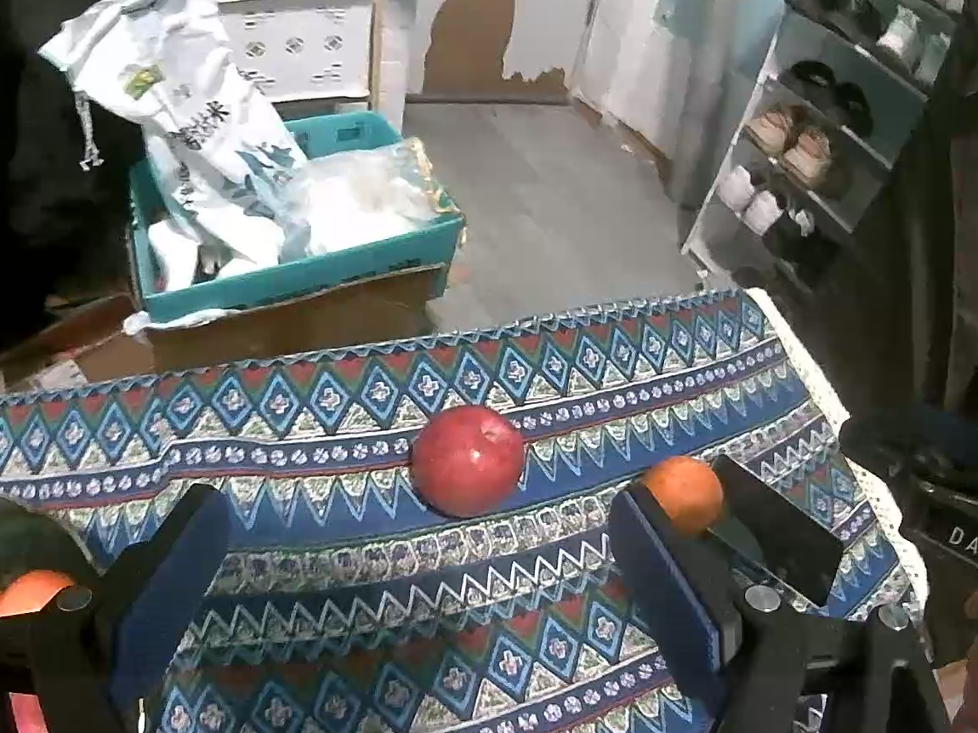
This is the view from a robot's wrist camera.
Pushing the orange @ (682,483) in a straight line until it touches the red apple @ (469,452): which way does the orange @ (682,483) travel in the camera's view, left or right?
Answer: left
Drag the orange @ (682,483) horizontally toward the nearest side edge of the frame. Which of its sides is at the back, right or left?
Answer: left
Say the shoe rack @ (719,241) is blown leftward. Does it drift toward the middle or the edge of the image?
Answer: the middle
